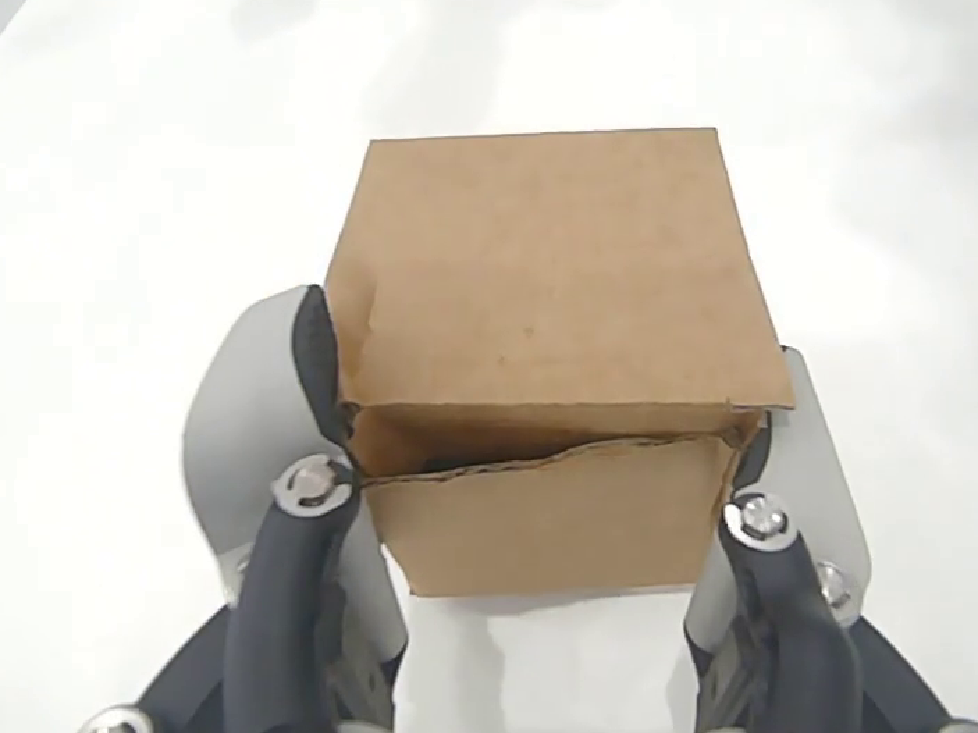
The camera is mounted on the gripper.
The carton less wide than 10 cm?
Yes.
